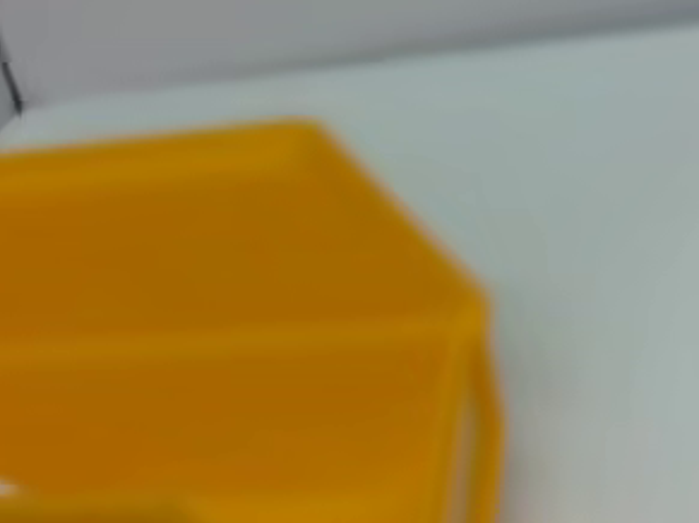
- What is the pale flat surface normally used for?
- Setting things on
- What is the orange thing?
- It looks like a smooth, orange, box-like object with angled edges, though it is too blurry to name for sure.
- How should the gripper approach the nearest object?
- Move in slowly and grip it gently by an edge, since it is very close to the camera.
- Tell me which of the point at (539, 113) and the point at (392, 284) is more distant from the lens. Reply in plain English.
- Between the point at (539, 113) and the point at (392, 284), the more distant from the lens is the point at (539, 113).
